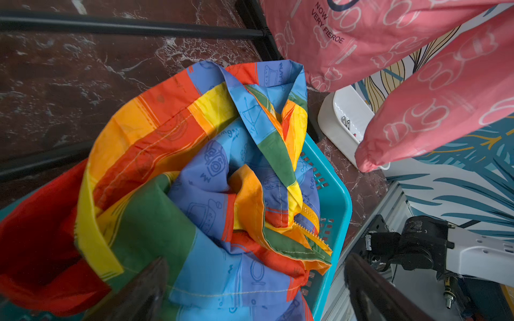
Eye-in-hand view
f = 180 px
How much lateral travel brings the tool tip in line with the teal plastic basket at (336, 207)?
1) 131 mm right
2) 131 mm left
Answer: 1
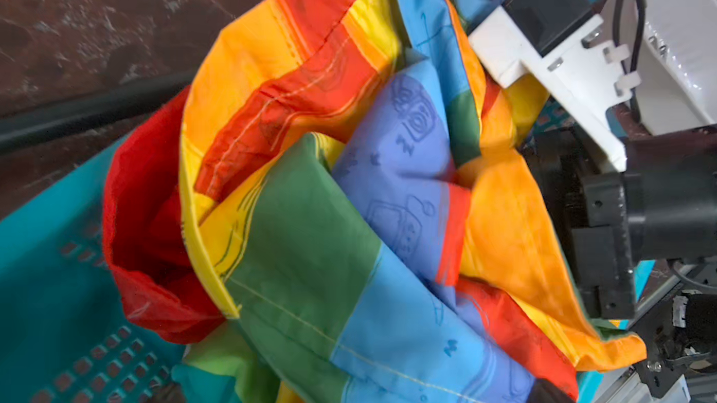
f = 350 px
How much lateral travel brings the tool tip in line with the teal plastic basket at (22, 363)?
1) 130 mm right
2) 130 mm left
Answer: 2
